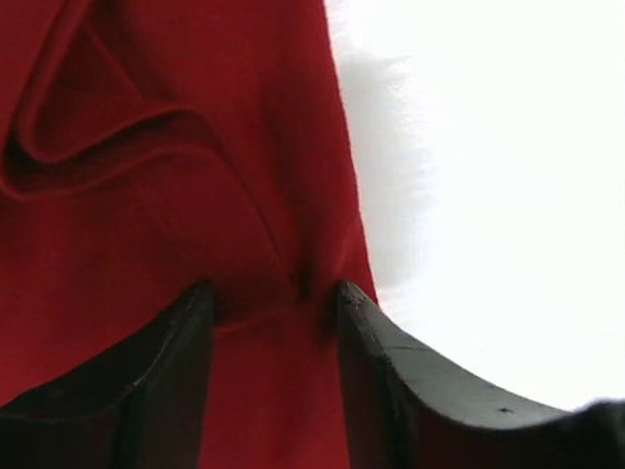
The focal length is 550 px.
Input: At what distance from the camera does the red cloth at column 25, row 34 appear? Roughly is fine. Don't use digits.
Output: eleven centimetres
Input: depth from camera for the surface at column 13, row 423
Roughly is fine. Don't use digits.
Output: four centimetres
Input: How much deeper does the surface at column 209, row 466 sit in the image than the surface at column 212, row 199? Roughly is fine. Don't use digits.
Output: three centimetres
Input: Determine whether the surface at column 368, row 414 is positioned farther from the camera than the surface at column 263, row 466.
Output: no
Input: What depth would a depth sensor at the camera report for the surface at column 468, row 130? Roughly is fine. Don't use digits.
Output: fourteen centimetres
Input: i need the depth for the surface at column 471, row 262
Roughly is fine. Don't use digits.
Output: fifteen centimetres
